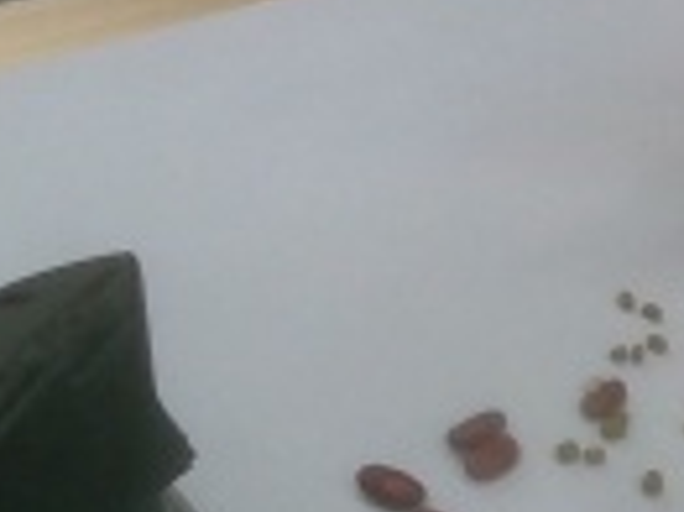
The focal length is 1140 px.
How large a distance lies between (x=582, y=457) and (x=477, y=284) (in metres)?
0.07

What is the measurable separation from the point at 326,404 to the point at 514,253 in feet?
0.27

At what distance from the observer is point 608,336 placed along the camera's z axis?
0.30 meters

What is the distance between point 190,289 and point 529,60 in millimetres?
179

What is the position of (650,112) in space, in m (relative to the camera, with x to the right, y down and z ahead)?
(0.111, -0.052, 0.397)

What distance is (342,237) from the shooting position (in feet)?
1.11

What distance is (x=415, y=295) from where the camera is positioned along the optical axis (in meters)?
0.31

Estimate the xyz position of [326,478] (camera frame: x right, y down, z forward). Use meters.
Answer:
(-0.003, 0.050, 0.261)

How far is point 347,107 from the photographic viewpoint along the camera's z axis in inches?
15.82

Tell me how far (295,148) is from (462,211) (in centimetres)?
6.4

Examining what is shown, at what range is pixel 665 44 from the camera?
443mm

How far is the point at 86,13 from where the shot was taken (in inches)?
20.01

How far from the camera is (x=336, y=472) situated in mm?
263

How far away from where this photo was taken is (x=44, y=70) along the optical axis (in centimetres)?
42.1

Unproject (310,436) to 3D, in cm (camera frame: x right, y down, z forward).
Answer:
(-0.6, 4.2, 27.2)

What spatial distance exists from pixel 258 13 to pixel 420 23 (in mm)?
64

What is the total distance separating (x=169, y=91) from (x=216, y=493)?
0.19 m

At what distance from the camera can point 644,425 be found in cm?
27.0
